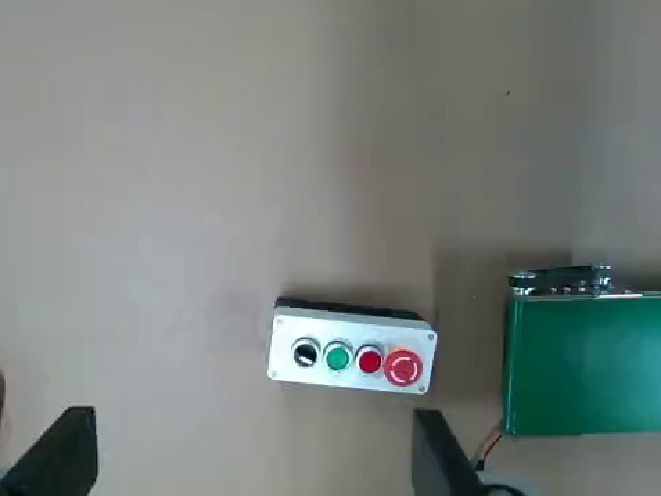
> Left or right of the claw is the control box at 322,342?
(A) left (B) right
B
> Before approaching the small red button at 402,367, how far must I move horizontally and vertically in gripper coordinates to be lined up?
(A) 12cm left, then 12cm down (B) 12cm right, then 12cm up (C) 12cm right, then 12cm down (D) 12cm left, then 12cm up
C
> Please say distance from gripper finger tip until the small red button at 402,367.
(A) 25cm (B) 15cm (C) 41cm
C
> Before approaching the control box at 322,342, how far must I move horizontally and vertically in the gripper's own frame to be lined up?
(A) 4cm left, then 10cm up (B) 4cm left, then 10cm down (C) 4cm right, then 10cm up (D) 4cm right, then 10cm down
D
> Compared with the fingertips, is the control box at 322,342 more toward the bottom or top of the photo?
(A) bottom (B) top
B
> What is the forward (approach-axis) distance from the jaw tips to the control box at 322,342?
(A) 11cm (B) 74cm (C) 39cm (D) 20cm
C
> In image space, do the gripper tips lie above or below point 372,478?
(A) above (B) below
A
